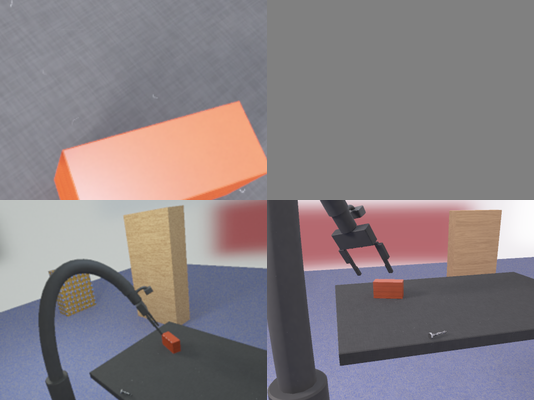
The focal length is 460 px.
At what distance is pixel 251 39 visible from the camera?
327 millimetres

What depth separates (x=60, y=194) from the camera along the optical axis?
0.801ft

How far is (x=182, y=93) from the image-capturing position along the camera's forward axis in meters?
0.30

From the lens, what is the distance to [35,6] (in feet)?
0.98

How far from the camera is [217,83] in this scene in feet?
1.00

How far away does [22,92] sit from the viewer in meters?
0.27
